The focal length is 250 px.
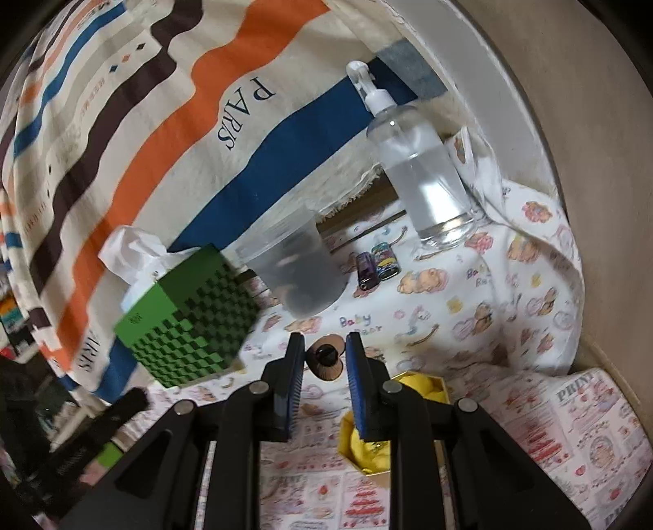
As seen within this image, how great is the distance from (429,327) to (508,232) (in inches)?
4.74

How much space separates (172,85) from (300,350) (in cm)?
36.6

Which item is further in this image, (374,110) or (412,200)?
(412,200)

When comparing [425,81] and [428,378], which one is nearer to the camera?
[425,81]

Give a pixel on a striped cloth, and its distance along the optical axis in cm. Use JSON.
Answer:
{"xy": [172, 135], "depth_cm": 25.3}

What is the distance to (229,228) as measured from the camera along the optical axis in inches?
12.79

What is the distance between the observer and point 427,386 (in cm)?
21.2

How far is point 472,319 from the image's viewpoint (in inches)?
8.85

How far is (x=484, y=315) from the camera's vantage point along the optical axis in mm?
224

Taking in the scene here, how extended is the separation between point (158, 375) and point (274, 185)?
32.9cm

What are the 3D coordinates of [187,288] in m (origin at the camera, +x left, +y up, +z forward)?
(0.161, -0.016, 0.263)

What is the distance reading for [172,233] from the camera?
32.4 centimetres

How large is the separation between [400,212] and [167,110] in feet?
1.15

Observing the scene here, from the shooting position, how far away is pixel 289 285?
0.26 meters

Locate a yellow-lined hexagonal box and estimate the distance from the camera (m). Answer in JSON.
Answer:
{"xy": [425, 383], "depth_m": 0.214}

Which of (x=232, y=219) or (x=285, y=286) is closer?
(x=285, y=286)

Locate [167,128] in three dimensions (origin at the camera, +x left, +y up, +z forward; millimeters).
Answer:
(215, 200, 247)

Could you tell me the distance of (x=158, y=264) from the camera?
261 millimetres

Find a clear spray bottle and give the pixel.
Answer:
[420, 167]

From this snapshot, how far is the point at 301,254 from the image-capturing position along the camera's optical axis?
0.25 meters
